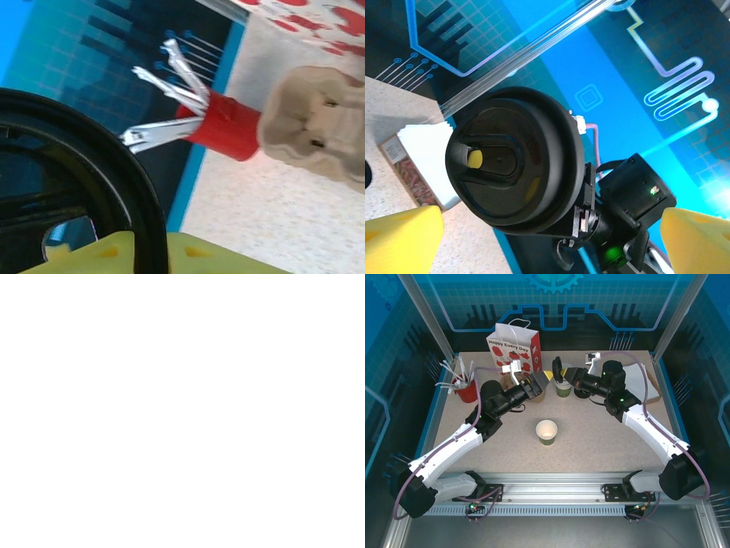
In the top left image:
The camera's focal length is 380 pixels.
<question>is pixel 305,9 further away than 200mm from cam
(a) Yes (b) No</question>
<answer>a</answer>
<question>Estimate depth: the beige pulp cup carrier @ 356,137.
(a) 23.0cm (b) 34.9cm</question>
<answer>b</answer>
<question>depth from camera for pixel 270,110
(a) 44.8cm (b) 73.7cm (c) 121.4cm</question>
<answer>a</answer>
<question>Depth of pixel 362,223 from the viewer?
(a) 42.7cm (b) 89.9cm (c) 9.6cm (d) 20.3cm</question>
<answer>a</answer>
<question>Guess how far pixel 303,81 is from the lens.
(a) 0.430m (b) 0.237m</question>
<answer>a</answer>
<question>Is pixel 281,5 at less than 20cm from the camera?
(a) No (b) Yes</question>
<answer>a</answer>
